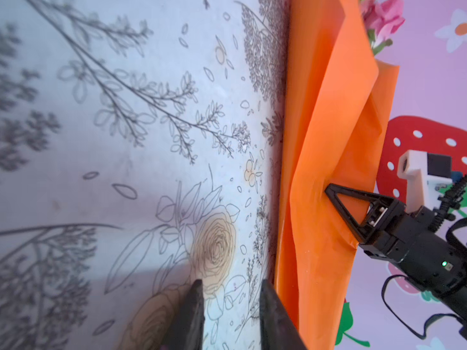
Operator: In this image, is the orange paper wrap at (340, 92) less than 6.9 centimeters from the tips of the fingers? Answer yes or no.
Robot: No.
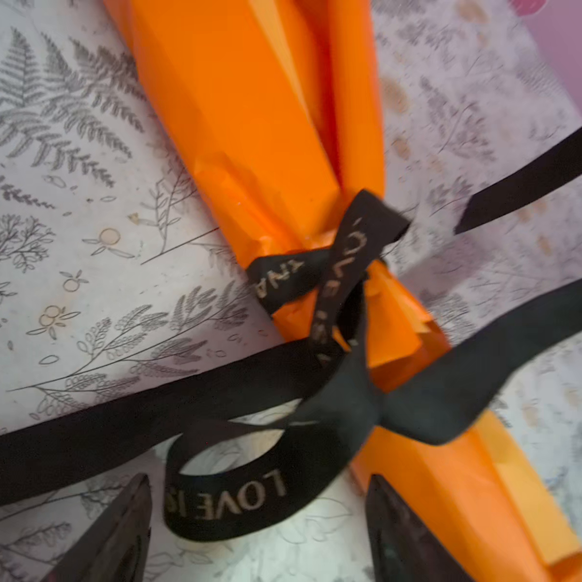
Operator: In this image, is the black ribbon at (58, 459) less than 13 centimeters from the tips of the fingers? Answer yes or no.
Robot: Yes.
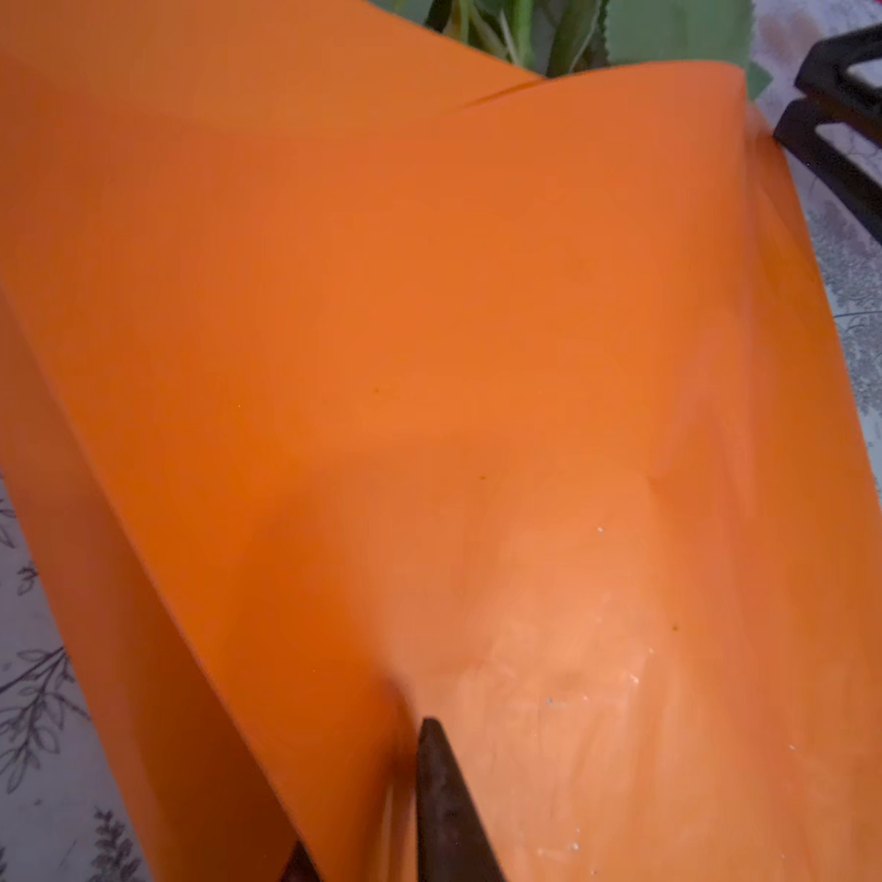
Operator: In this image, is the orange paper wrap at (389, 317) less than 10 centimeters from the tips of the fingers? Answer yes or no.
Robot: Yes.
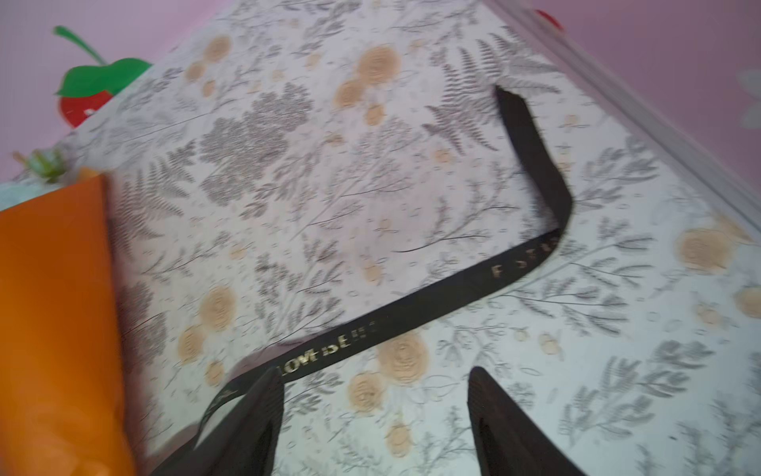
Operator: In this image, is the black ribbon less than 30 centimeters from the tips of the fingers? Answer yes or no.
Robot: Yes.
